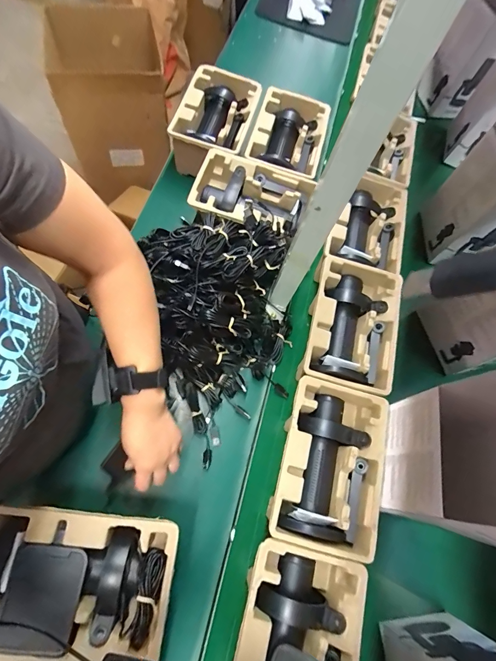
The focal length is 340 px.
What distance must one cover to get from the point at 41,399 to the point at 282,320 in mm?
429

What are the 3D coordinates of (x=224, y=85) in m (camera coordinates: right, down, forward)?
(-0.052, -0.534, 0.745)

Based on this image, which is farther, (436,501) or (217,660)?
(217,660)

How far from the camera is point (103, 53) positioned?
1389 mm

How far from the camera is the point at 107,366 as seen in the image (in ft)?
1.416

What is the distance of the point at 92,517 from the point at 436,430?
1.410 ft

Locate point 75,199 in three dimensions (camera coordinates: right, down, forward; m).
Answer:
(-0.161, -0.123, 0.320)

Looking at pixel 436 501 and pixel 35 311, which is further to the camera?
pixel 436 501

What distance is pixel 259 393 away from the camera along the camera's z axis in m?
0.611

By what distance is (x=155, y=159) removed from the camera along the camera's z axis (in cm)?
129.8

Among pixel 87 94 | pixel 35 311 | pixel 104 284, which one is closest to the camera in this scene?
pixel 35 311

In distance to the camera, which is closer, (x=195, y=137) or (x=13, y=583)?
(x=13, y=583)

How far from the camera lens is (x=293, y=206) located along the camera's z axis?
26.63 inches

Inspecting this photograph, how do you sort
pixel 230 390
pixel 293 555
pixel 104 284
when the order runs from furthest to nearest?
pixel 230 390
pixel 293 555
pixel 104 284

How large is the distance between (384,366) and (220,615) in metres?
0.458

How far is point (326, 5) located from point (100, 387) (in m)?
1.334

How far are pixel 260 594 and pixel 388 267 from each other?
1.846 ft

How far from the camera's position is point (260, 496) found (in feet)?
1.972

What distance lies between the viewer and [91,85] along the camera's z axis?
1.163 metres

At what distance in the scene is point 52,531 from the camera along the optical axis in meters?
0.412

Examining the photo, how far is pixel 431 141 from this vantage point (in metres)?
0.983

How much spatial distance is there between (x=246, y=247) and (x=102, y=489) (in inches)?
17.54

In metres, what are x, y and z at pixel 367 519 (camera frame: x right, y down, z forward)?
(0.167, 0.265, 0.481)
